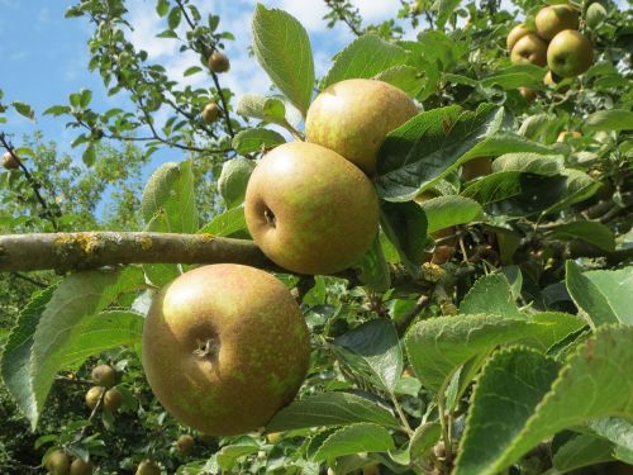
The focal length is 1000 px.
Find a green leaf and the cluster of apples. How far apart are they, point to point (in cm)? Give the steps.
Green leaf: pixel (477, 340), depth ~ 38.4 cm
Cluster of apples: pixel (299, 229), depth ~ 46.1 cm
Gap in the image plane ~ 8.2 cm
Depth gap = 46.1 - 38.4 = 7.7 cm
Total distance = sqrt(gap in the image plane**2 + depth gap**2) = sqrt(8.2**2 + 7.7**2) = 11.2 cm
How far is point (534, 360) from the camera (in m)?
0.328
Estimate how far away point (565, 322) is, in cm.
40.6
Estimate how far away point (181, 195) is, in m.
0.522
